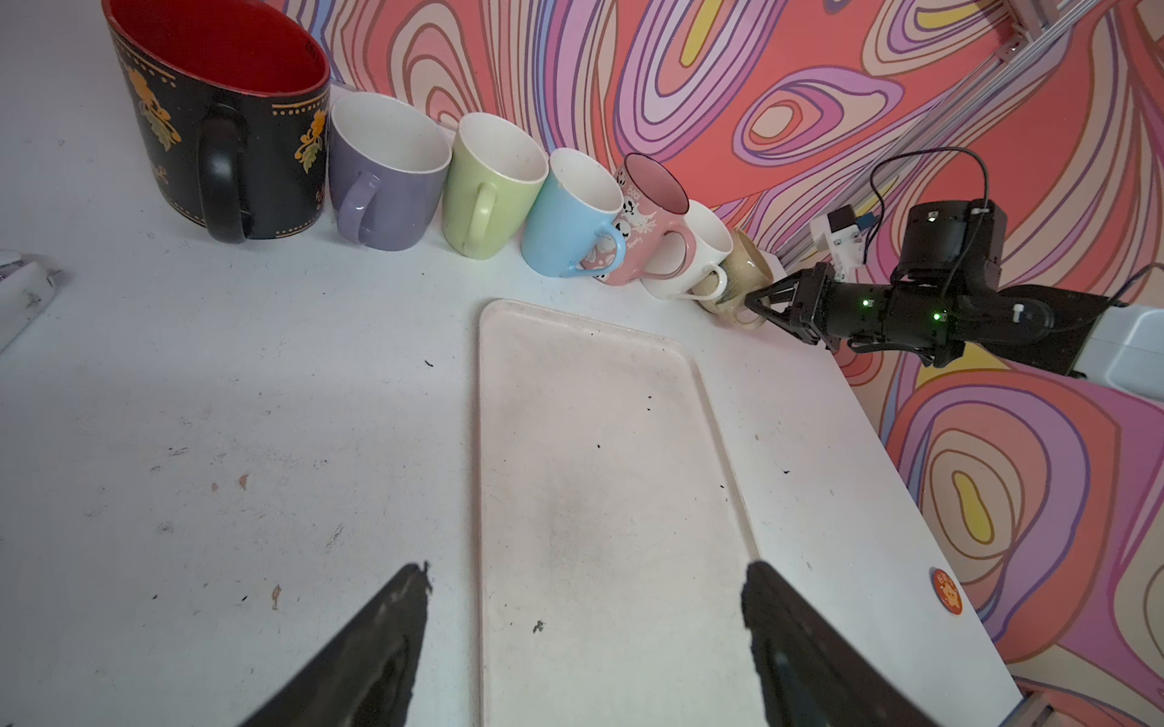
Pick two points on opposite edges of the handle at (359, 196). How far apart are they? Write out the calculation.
Physical size: about 4.9 cm
Edges: (347, 240), (367, 171)
Size in pixels = sqrt((367 - 347)^2 + (240 - 171)^2) = 72 px
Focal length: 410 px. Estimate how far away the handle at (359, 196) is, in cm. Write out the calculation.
Depth = focal length * physical size / size in pixels = 410 * 4.9 / 72 = 27.9 cm
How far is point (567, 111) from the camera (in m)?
0.561
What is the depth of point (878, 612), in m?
0.446
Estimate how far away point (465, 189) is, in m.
0.345
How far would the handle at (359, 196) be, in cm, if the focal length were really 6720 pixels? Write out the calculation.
Depth = focal length * physical size / size in pixels = 6720 * 4.9 / 72 = 457.3 cm
